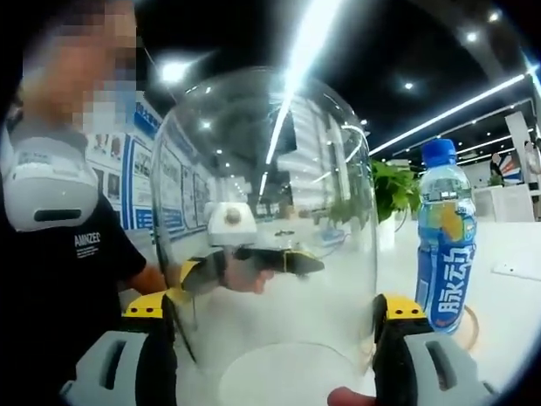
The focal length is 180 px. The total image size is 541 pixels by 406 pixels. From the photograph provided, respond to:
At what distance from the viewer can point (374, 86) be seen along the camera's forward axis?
2.179 metres

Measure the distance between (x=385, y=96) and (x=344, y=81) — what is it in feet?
2.828

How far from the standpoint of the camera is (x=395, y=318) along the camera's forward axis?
0.061 meters

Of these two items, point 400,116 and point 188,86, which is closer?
point 188,86

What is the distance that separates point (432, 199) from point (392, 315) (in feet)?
0.375

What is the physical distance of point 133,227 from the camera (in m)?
1.494

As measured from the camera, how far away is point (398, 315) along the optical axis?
0.204 feet

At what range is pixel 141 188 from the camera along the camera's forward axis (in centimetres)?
175.3

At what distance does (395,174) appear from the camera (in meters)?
0.452

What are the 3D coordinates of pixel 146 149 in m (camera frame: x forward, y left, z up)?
(1.868, 1.563, 0.674)

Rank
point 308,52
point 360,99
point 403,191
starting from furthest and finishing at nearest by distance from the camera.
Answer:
point 360,99, point 308,52, point 403,191

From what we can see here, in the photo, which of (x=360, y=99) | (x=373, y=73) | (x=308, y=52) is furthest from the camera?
(x=360, y=99)

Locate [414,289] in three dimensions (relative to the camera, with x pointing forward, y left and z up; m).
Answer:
(0.234, -0.264, -0.158)

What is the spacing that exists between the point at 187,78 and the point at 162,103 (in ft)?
1.990

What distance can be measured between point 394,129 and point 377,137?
51.0 cm

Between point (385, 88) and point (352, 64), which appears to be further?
point (385, 88)

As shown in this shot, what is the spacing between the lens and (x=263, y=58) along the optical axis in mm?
1832

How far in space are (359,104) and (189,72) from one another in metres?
2.813

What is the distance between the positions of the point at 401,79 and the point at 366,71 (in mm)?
669

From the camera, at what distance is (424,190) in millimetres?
127

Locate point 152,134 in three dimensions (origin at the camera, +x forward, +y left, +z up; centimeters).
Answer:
(201.9, 161.7, 94.7)

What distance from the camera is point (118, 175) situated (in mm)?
1311

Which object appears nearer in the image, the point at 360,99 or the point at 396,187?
the point at 396,187
